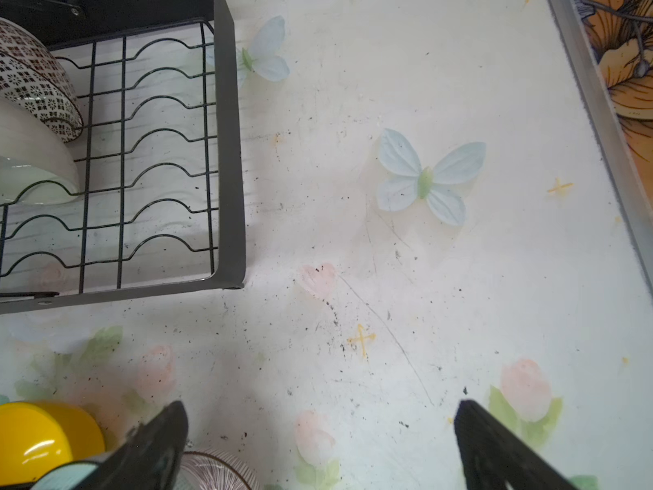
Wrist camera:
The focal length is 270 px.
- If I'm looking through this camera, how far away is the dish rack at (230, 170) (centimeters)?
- Approximately 23.7cm.
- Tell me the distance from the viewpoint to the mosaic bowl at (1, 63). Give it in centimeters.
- Approximately 22.5cm.
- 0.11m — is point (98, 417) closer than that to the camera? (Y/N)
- N.
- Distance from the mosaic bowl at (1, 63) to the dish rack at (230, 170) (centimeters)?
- Approximately 19.5cm.
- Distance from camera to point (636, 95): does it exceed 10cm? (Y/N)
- Y.
